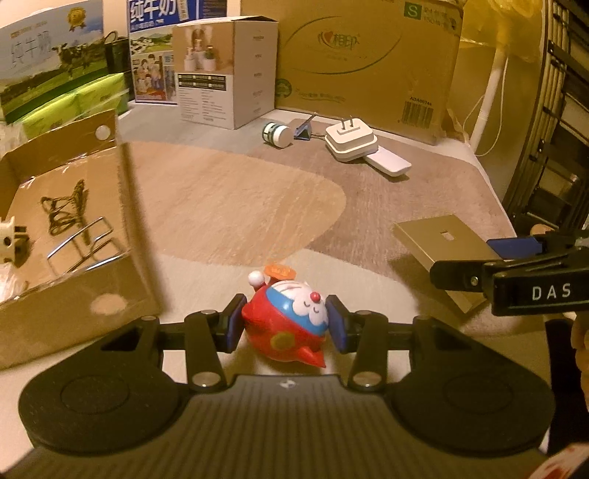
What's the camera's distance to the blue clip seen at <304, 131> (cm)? It's roughly 39.0 centimetres from the lens.
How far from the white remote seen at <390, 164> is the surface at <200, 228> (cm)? approx 24.3 centimetres
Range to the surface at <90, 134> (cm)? Its depth is about 32.3 centimetres.
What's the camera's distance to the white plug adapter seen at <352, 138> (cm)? Around 33.4 centimetres.
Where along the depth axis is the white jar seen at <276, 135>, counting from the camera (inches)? About 13.9 inches.
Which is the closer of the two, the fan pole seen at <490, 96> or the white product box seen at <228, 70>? Looks like the white product box.
